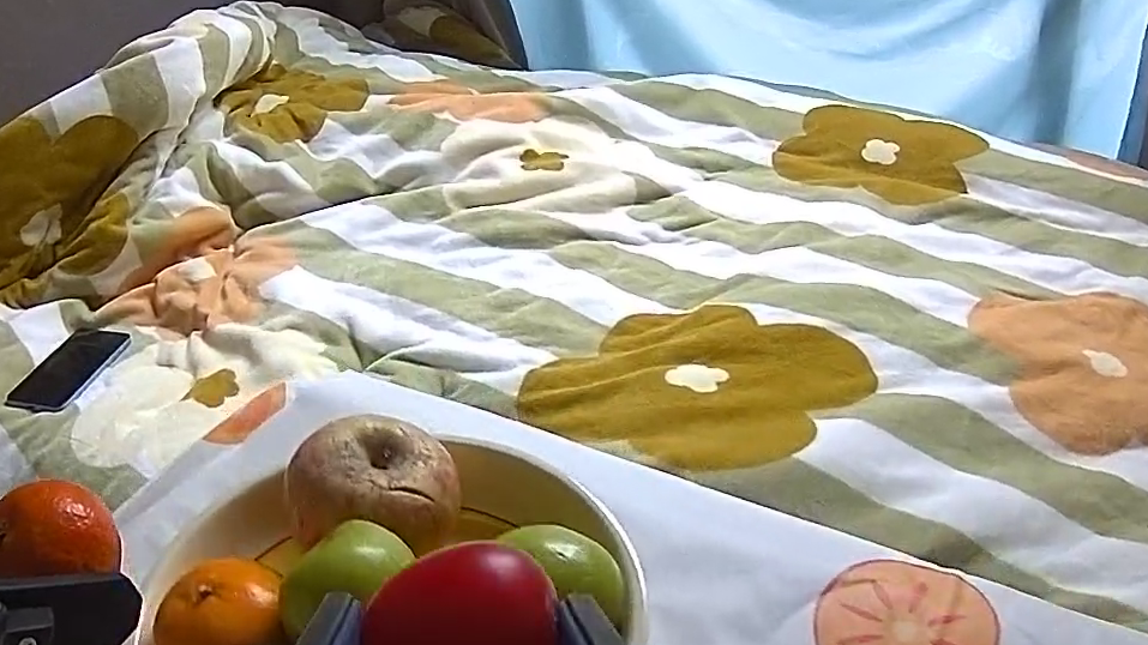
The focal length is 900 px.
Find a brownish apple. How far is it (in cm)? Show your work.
Location: (382, 470)
Edge pixels: (285, 479), (458, 485)
Span in the image = sqrt((458 - 285)^2 + (485 - 479)^2) = 173 px
True span ≈ 6.8 cm
Depth = focal length * true span / span in the image = 900 * 6.8 / 173 = 35.4 cm
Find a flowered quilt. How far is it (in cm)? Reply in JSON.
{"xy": [1088, 384], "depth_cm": 67.1}
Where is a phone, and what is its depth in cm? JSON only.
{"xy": [89, 351], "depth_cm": 93.1}
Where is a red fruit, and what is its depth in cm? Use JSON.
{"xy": [462, 627], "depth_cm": 13.4}
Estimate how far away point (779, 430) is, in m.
0.673
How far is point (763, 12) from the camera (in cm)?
142.0
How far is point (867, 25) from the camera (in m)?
1.329
